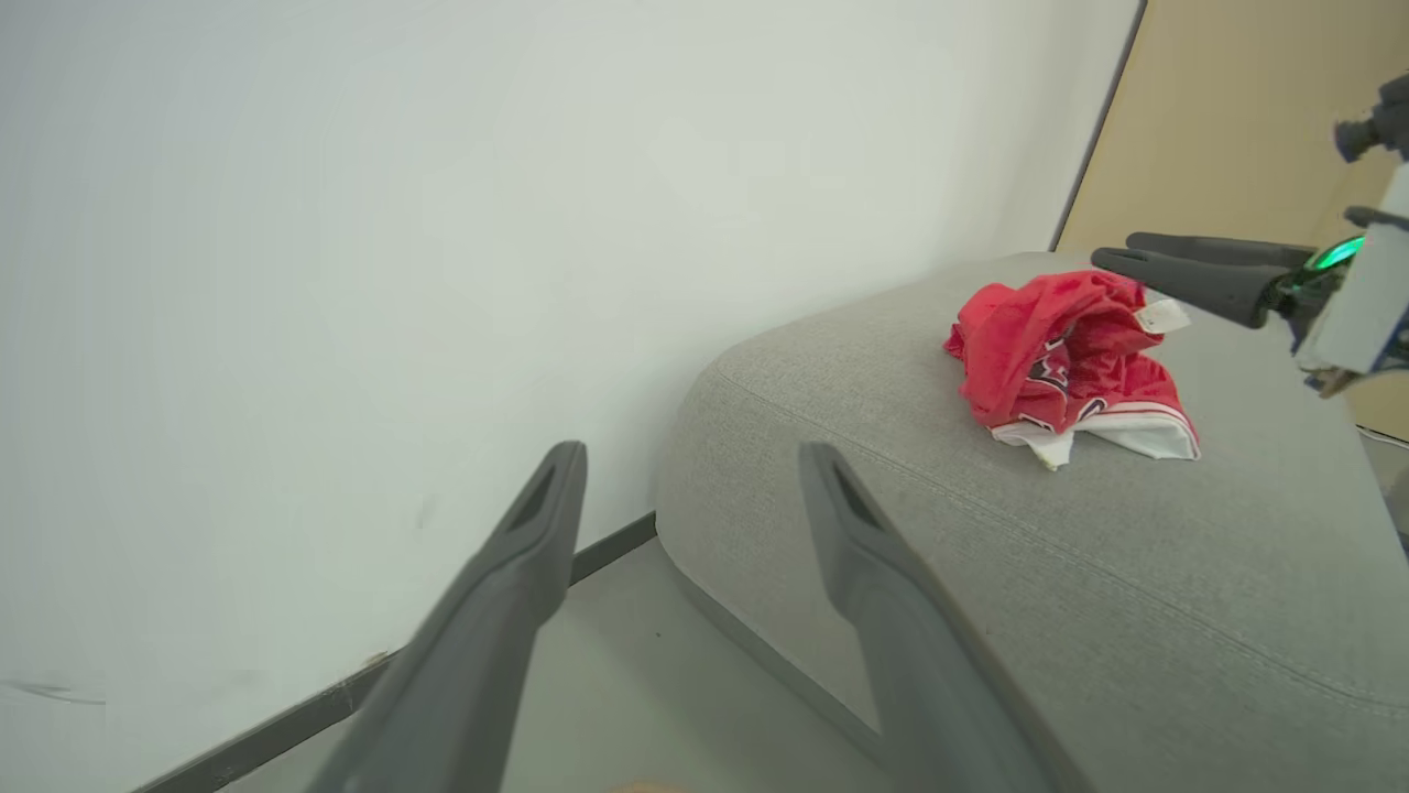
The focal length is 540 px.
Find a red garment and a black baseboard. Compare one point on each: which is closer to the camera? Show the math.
Red garment: at (1049, 339), depth: about 33.7 cm
Black baseboard: at (320, 712), depth: about 46.8 cm
Depths: 33.7 < 46.8
Closer: red garment
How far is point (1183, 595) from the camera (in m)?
0.29
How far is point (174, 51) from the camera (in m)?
0.25
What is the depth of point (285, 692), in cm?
44.1
